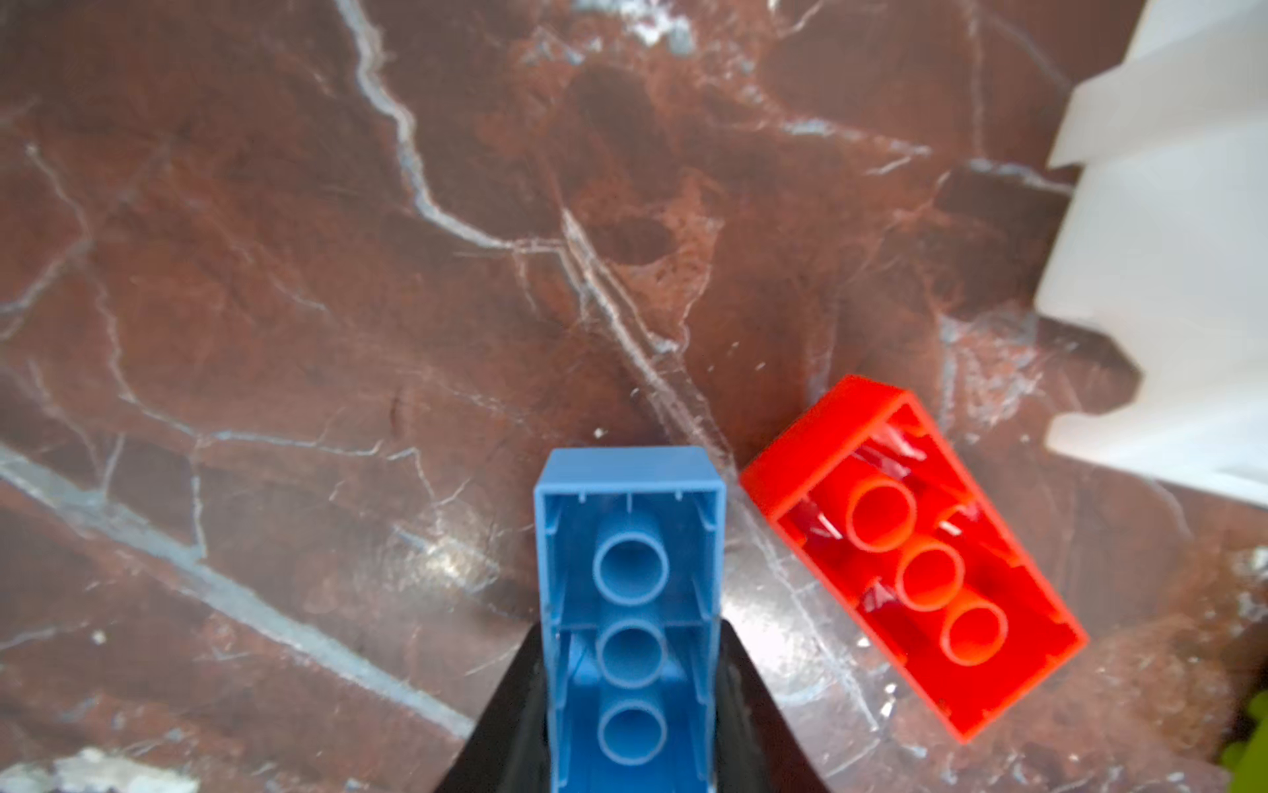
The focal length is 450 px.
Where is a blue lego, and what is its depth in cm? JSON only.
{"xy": [631, 507], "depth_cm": 8.1}
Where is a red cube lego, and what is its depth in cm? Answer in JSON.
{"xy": [860, 486], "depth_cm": 7.9}
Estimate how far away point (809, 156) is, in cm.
8.9
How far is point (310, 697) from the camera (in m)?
0.104
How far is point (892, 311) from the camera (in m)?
0.096
